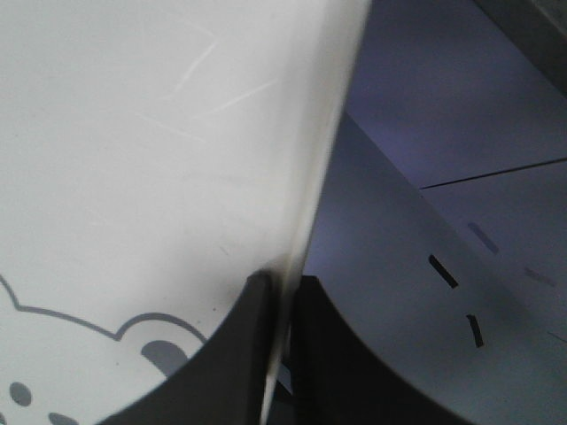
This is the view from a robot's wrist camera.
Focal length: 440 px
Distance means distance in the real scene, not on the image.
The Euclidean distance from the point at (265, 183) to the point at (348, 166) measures 103 cm.
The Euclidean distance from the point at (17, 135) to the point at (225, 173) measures 6 cm.
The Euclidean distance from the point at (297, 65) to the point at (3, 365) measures 16 cm.
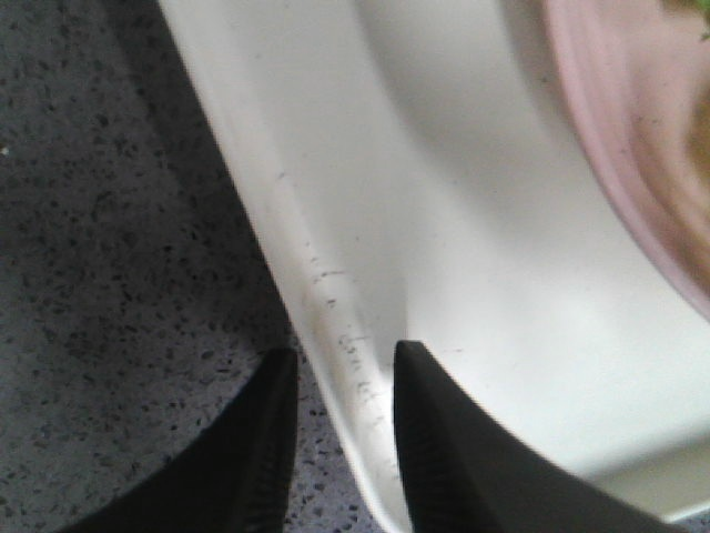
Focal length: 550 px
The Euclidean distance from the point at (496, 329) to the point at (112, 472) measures 10 cm.
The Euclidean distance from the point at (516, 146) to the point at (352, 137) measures 4 cm.
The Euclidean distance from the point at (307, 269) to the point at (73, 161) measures 6 cm.
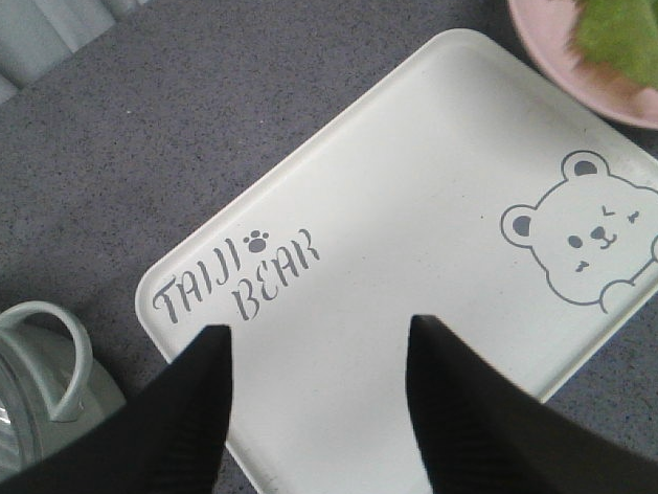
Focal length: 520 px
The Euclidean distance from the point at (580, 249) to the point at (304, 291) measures 20 cm.
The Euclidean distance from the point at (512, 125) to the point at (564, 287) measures 14 cm.
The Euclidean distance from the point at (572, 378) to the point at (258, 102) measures 33 cm.
